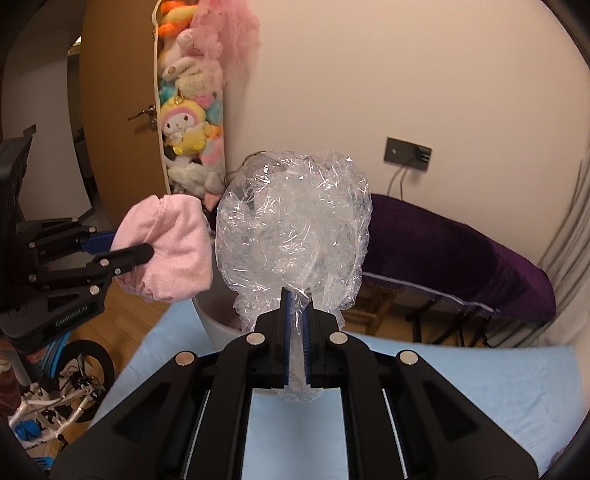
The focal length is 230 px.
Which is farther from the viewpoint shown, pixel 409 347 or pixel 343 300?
pixel 409 347

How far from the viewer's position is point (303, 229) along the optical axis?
4.64 inches

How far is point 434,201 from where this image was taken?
74.4cm

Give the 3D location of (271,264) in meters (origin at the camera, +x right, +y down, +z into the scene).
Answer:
(-0.012, 0.014, 0.119)

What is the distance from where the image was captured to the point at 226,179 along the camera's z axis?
2.914 ft

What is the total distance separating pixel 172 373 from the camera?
55mm

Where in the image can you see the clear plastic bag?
(295, 225)

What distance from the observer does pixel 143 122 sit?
29.94 inches

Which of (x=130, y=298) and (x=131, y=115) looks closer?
(x=131, y=115)

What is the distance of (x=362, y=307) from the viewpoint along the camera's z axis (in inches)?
42.73

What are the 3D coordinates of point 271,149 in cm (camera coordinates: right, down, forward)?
(-9.0, -34.3, 83.6)

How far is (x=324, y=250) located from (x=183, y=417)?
0.322ft

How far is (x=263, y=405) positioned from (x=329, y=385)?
445 mm

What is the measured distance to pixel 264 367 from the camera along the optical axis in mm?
69

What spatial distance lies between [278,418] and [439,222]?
2.419 ft

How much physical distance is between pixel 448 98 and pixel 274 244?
814mm

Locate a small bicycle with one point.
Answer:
(70, 373)

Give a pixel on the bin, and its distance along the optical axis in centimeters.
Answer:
(218, 314), 44.9 centimeters

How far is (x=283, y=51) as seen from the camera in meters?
0.600

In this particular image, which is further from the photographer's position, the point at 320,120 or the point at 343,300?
the point at 320,120
